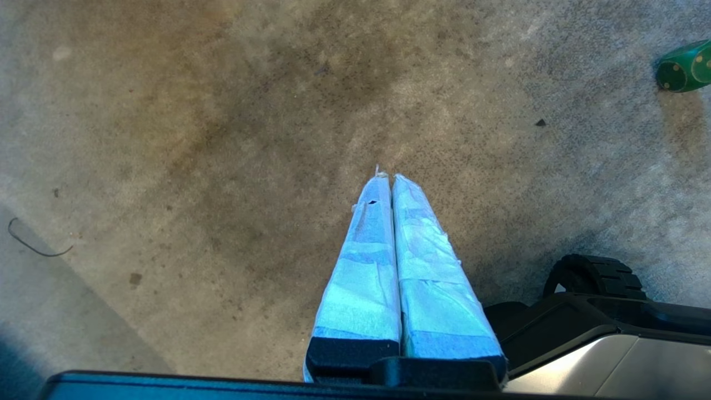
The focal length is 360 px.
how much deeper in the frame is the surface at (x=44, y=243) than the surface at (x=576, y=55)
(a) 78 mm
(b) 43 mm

(a)

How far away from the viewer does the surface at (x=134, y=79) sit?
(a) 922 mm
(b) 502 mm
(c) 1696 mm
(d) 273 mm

(b)

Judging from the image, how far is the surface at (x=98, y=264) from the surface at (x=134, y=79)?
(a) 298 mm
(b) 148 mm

(a)

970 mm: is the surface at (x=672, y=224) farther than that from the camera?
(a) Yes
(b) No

(b)

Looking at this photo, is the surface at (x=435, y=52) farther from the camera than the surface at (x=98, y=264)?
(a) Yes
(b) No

(b)

